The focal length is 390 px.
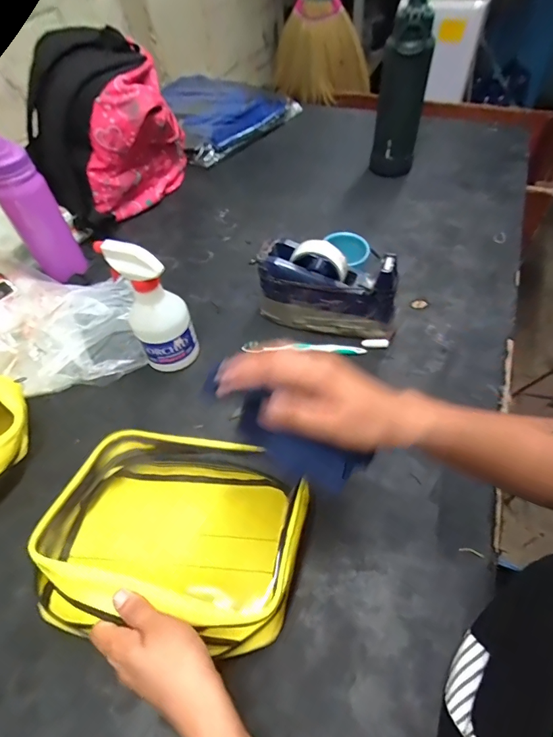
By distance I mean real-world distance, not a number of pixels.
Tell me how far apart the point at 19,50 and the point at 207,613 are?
4.299 feet

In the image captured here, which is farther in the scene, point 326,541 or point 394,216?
point 394,216

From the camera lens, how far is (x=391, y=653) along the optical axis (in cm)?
35.5

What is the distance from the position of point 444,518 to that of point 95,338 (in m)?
0.53

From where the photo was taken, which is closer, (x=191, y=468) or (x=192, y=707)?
(x=192, y=707)

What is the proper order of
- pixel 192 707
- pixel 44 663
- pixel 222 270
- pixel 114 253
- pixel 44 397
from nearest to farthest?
pixel 192 707 < pixel 44 663 < pixel 114 253 < pixel 44 397 < pixel 222 270

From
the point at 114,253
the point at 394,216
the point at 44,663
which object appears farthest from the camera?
the point at 394,216

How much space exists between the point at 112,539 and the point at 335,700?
27.0cm

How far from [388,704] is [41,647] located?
0.32 metres

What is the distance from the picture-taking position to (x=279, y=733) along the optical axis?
324mm

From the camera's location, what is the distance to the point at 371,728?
326 millimetres

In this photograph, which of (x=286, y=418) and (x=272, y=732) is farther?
(x=272, y=732)

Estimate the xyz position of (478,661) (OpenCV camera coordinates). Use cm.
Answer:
(14.6, 21.1, 28.2)

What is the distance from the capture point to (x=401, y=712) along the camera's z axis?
331 mm

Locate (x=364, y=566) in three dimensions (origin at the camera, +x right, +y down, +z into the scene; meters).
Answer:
(0.090, 0.203, 0.402)

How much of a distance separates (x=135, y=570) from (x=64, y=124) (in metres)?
0.75

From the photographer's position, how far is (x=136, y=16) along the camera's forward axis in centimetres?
118.9

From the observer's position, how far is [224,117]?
39.88 inches

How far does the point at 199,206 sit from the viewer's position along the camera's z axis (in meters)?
0.85

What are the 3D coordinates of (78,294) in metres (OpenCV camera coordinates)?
(-0.313, -0.117, 0.618)

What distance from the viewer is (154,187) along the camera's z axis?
2.783ft

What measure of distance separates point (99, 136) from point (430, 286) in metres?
0.63

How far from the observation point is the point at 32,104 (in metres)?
0.77
